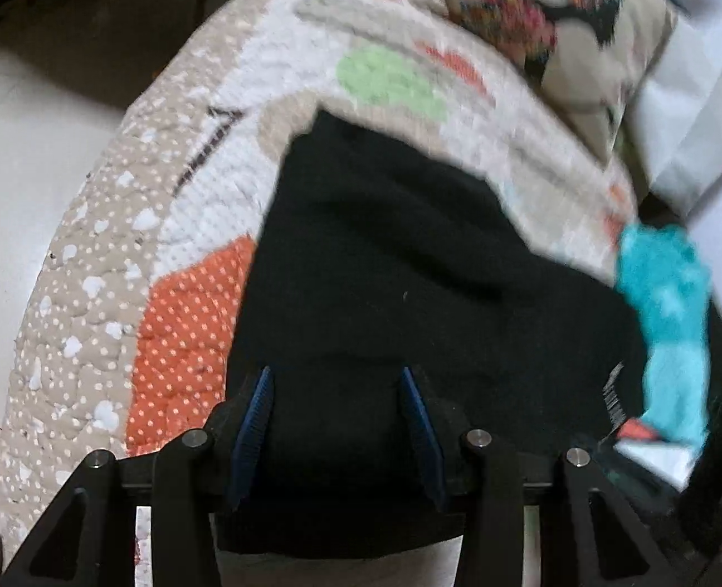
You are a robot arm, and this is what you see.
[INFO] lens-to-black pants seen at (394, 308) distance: 0.146 m
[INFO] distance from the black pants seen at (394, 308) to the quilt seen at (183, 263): 0.095 m
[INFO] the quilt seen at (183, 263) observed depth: 0.137 m
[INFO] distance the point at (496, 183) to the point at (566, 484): 0.252 m
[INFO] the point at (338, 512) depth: 0.113 m
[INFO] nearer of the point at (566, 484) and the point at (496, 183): The point at (566, 484)
